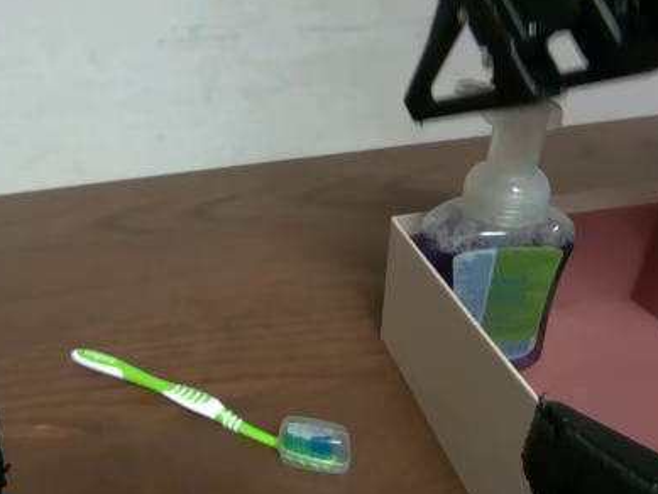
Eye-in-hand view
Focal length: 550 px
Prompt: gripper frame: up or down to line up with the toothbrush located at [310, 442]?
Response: down

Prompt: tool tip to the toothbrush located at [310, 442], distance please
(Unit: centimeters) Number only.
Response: 19.8

